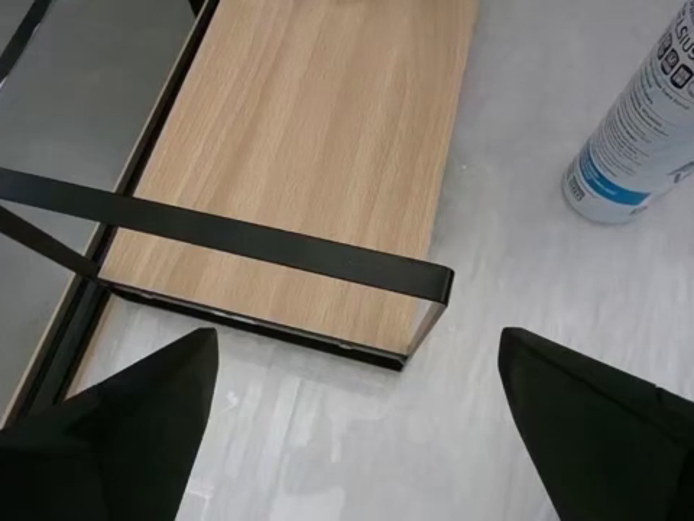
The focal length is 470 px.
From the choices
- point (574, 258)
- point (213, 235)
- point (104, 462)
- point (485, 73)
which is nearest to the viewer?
point (104, 462)

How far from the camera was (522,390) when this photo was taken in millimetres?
98

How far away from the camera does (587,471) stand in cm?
7.9

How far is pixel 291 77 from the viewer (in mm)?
326

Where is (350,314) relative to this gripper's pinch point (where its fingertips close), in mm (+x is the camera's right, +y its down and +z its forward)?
(0, 10, 155)

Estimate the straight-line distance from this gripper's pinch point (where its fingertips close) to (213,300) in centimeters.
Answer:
17.9

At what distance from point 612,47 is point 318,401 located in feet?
1.17

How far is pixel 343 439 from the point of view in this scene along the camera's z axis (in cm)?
28.6

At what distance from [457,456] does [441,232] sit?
0.15 m

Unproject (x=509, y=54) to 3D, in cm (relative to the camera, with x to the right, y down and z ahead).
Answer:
(13.0, -16.6, 38.7)

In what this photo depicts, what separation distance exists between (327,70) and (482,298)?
18.9 centimetres

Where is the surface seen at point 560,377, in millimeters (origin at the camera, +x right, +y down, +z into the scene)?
(37, 21, 85)

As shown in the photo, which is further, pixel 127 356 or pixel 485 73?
pixel 485 73

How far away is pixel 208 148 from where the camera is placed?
1.007ft

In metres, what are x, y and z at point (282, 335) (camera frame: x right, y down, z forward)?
(-0.043, 0.049, 0.307)

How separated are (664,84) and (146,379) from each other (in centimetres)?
25.5

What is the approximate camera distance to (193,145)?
1.012ft

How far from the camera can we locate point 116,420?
6.2cm

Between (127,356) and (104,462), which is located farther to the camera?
(127,356)

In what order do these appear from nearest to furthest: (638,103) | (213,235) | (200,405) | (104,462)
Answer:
1. (104,462)
2. (200,405)
3. (213,235)
4. (638,103)

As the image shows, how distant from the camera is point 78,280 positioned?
12.21 inches

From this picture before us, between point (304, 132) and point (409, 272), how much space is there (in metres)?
0.20

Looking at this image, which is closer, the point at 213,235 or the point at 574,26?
the point at 213,235

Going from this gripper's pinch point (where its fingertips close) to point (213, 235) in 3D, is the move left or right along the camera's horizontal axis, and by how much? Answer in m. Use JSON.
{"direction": "left", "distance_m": 0.042}

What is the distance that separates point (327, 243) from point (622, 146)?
0.700 feet

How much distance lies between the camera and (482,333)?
1.010 feet

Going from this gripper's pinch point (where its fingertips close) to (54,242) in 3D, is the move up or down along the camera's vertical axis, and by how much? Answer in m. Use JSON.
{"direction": "up", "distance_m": 0.030}
